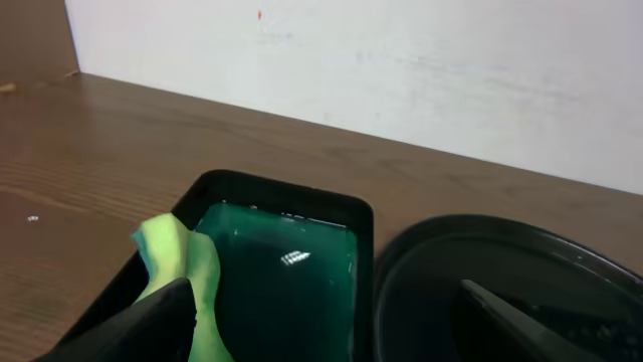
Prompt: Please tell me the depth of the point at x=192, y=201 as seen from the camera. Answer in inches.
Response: 12.7

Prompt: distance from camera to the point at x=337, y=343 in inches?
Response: 10.2

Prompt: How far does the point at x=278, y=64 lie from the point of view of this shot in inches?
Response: 22.2

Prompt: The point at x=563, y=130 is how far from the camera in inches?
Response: 22.0

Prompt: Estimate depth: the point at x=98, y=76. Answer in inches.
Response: 24.5

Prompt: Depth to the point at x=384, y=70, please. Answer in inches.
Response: 21.4

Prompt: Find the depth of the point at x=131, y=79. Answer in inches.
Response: 24.3

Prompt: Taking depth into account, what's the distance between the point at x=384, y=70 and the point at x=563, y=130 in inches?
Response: 12.9

